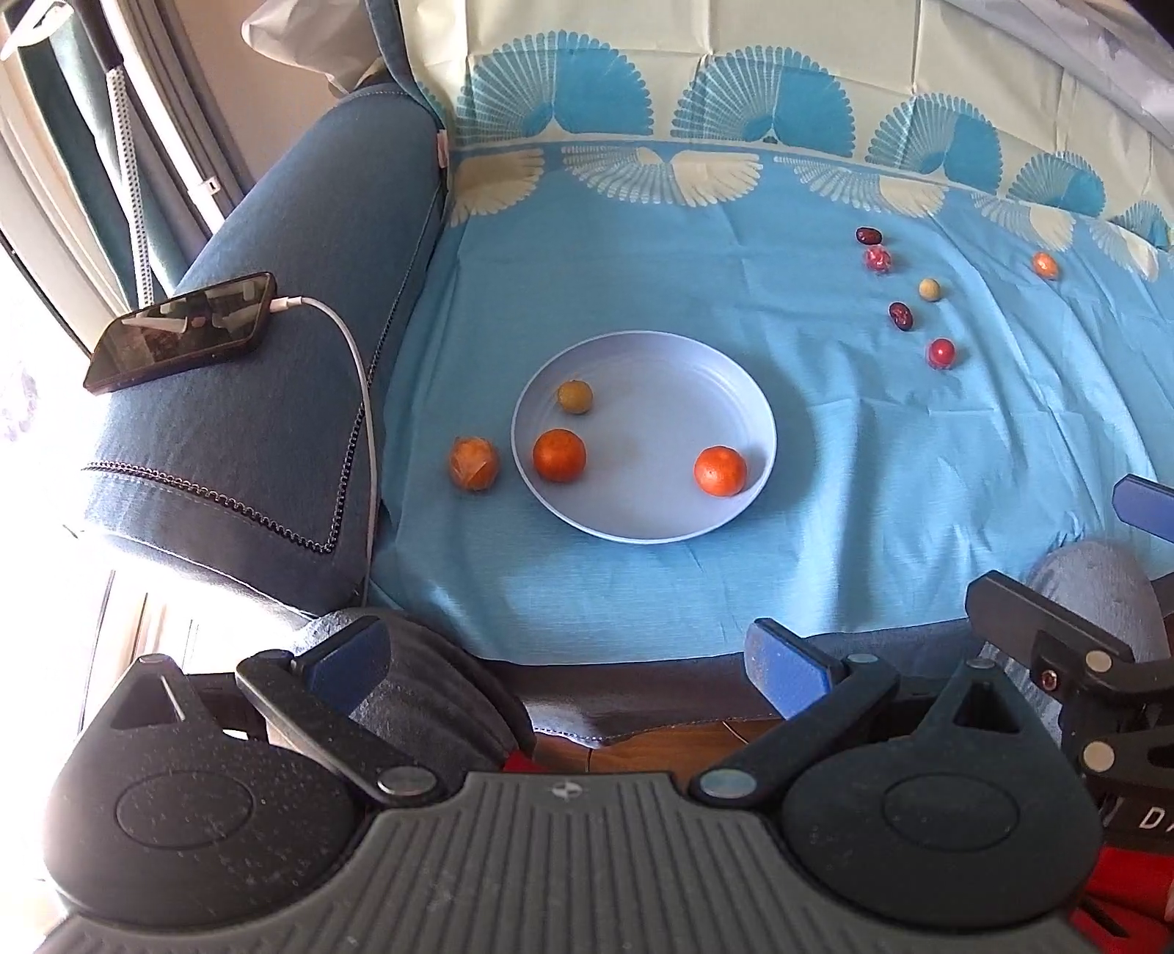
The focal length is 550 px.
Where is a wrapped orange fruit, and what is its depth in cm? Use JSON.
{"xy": [474, 463], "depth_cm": 38.4}
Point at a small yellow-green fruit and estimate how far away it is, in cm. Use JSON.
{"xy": [574, 397], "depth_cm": 42.0}
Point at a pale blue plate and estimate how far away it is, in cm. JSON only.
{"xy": [646, 514], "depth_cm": 38.0}
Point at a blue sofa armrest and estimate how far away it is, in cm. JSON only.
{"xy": [324, 232], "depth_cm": 39.3}
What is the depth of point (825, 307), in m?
0.484
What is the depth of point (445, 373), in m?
0.455
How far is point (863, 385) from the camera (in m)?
0.423
